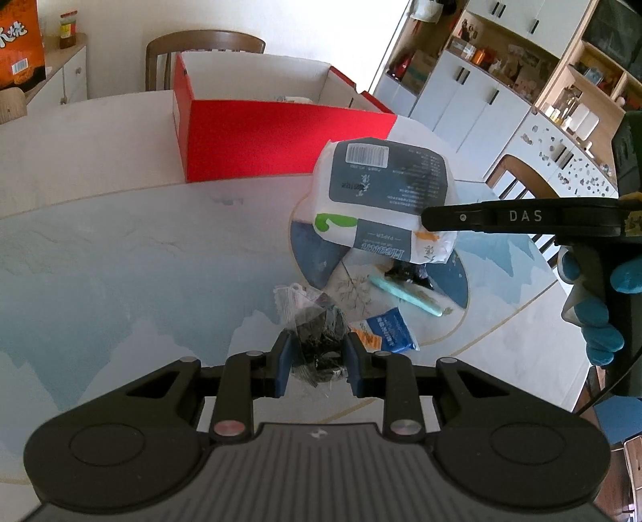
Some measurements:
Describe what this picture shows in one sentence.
A black gripper reaches over a marble-patterned table with a red and white open box, a soft white and grey package, a teal pen-like item and small packets, while a gloved hand holds another black device at the right and kitchen cabinets stand behind.
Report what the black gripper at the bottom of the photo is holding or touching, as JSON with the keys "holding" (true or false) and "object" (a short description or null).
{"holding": true, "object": "clear plastic bag with something black inside"}
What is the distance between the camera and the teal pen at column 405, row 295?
~12.4 inches.
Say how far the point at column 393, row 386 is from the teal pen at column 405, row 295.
~9.7 inches.
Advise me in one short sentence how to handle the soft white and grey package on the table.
Grip it gently around its middle so the soft packaging isn't crushed or torn.
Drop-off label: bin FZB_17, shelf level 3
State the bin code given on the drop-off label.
The bin code is FZB_17.
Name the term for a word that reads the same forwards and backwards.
A palindrome
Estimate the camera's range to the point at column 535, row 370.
~12.5 inches.
